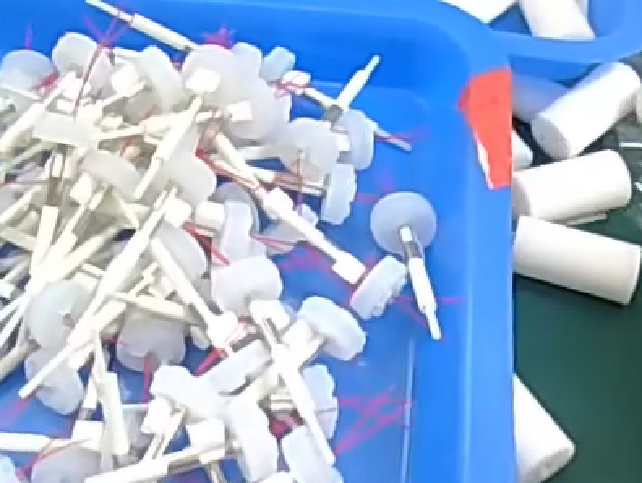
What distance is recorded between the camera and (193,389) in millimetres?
271

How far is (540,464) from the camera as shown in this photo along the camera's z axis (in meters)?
0.291

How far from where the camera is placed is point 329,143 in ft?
1.057

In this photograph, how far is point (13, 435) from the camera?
0.904 feet

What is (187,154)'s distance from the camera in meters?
0.289

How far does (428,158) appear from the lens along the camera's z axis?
1.132 ft

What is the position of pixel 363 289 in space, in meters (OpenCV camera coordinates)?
(0.012, 0.014, 0.296)

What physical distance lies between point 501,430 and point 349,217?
91mm

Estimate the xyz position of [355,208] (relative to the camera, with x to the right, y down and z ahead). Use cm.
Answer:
(1.2, -1.2, 32.9)

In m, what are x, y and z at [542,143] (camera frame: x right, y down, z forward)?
(0.082, -0.038, 0.370)

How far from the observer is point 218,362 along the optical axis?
276 millimetres

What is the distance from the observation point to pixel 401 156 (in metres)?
0.348

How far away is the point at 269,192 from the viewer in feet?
1.045

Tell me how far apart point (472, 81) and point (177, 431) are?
158 millimetres

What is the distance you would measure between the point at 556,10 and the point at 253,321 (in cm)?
19.7

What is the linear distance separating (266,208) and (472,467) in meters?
0.103

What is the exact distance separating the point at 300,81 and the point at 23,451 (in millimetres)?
165

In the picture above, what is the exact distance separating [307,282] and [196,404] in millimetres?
67
